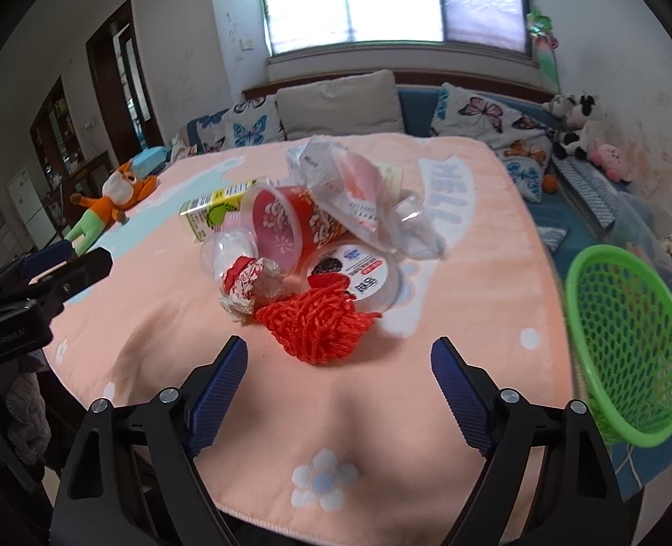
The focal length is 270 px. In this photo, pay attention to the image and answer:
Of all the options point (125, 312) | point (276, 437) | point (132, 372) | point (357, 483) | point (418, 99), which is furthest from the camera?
point (418, 99)

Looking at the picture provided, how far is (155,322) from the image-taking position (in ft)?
0.817

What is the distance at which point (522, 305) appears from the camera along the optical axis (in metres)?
0.209

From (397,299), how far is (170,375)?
22.2cm

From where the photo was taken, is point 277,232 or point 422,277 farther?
point 277,232

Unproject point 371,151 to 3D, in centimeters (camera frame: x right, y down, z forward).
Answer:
(7.2, -24.8, 50.9)

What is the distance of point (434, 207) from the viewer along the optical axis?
34.1 centimetres

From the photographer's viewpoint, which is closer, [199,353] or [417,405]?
[417,405]

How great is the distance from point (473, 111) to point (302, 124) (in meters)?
0.816

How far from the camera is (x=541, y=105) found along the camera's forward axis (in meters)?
0.871

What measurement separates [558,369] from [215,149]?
163.5 cm

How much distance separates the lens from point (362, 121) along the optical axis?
1.077 metres

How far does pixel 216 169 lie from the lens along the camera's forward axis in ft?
1.900

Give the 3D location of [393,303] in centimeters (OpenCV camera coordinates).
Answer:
(5.2, 2.8, 23.8)

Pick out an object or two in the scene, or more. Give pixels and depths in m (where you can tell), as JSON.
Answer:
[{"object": "yoghurt tub", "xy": [359, 274], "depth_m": 0.243}, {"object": "red cup", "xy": [284, 228]}, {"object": "crumpled red-and-white wrapper", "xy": [247, 285], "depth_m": 0.209}, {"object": "red foam net", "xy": [317, 327]}, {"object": "clear bag", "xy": [337, 182]}, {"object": "green basket", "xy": [622, 336]}]

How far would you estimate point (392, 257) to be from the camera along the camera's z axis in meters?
0.255

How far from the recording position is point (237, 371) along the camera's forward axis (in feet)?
0.333

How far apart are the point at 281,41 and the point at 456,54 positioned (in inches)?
52.98
